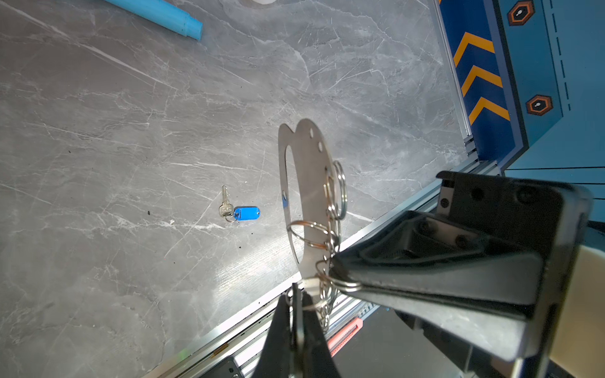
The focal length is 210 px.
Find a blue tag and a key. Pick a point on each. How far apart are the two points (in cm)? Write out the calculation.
Blue tag: at (249, 213), depth ≈ 39.4 cm
Key: at (225, 210), depth ≈ 38.4 cm
Gap across the image ≈ 4.0 cm
Depth gap = 39.4 - 38.4 = 1.0 cm
Total distance = √(gap across the image² + depth gap²) = √(4.0² + 1.0²) = 4.1 cm
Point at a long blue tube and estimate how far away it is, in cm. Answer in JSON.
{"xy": [175, 22], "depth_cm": 32.7}
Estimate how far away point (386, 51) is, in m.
0.48
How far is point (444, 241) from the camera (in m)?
0.12
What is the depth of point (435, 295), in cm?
8.9
